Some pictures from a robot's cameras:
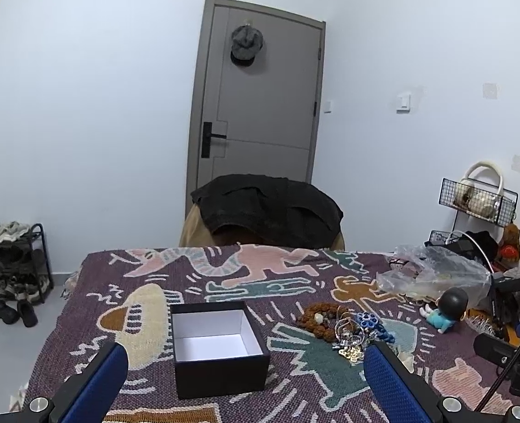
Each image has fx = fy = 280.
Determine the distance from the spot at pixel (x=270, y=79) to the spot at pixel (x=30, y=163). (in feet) 5.5 ft
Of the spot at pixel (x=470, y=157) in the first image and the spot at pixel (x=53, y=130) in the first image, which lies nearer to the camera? the spot at pixel (x=470, y=157) in the first image
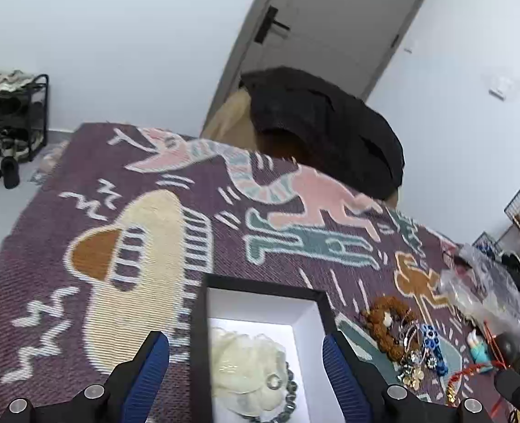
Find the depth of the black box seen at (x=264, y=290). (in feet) 0.7 ft
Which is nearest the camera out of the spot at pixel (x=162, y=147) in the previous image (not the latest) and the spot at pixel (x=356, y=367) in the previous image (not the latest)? the spot at pixel (x=356, y=367) in the previous image (not the latest)
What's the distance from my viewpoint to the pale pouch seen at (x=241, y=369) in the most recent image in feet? 0.6 ft
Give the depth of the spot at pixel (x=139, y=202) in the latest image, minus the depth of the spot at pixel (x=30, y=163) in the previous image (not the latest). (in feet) -3.5 ft
